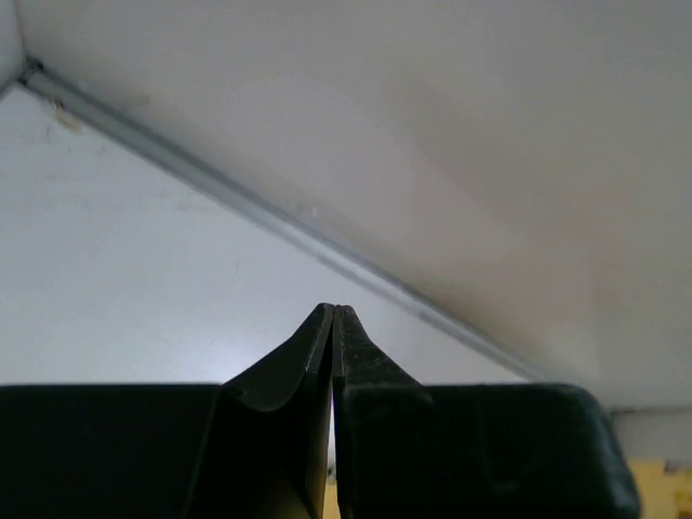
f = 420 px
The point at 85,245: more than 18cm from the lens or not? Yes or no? Yes.
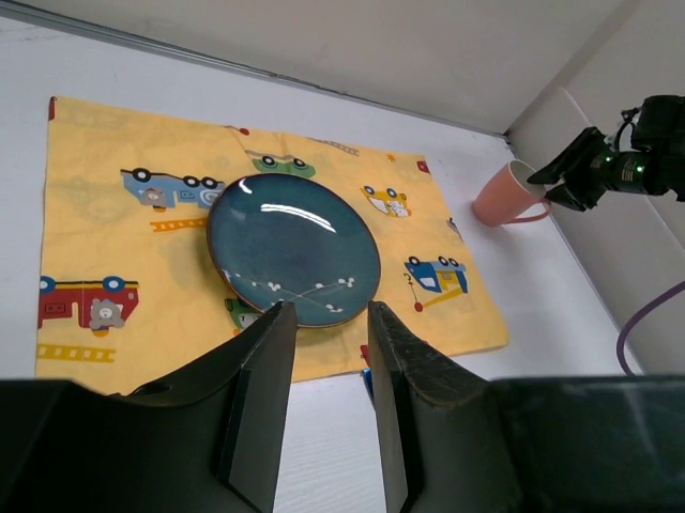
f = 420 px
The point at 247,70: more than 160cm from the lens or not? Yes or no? No.
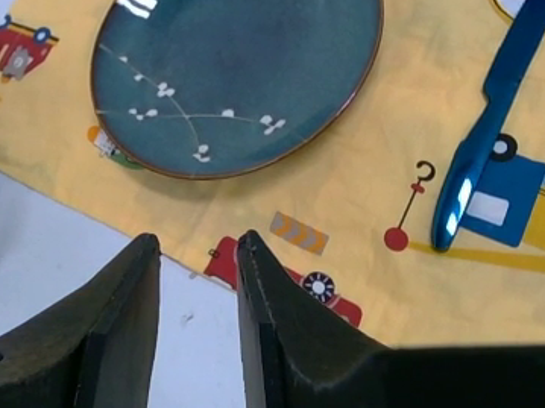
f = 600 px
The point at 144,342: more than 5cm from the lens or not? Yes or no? Yes.
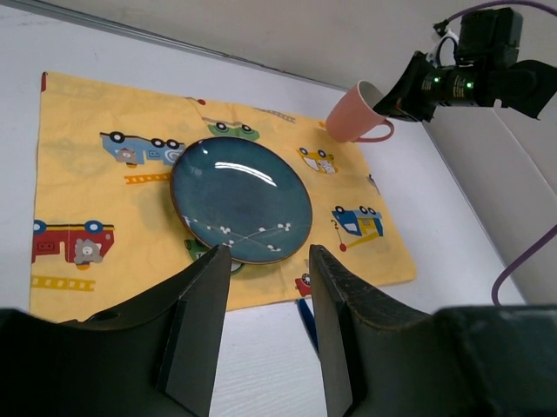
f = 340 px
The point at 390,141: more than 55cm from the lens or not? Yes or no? Yes.
